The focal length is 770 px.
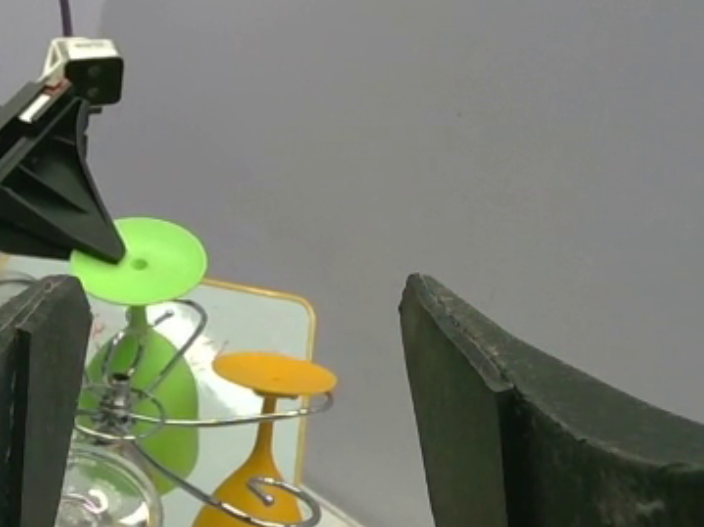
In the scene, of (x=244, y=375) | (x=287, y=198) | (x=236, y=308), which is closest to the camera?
(x=244, y=375)

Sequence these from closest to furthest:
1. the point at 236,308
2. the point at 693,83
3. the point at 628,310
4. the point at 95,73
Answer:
the point at 95,73, the point at 693,83, the point at 628,310, the point at 236,308

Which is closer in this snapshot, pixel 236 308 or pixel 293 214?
pixel 236 308

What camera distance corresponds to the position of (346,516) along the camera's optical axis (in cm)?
94.6

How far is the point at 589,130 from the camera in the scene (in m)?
0.745

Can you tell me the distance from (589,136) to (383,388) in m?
0.362

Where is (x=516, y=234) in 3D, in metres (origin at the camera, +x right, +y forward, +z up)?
(0.164, 0.798, 0.031)

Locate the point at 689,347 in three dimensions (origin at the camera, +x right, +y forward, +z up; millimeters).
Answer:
(303, 736, -74)

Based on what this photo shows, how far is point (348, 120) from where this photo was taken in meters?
0.876

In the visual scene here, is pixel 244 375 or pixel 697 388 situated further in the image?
pixel 697 388

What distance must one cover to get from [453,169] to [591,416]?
0.752 meters

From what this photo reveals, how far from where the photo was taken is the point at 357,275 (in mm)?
901

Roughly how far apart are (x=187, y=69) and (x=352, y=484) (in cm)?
56.5

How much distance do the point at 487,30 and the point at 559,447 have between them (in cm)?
76.1

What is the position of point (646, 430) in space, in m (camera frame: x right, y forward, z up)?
(0.027, 0.077, -0.015)

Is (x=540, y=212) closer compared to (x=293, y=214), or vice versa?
(x=540, y=212)

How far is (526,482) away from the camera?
0.079 meters

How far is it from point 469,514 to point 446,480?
0.014 metres

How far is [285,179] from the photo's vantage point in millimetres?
932

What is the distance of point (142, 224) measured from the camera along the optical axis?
17.44 inches

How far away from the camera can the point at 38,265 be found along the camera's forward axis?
2.578 ft

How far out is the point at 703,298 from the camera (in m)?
0.723

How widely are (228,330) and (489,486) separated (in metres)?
0.761
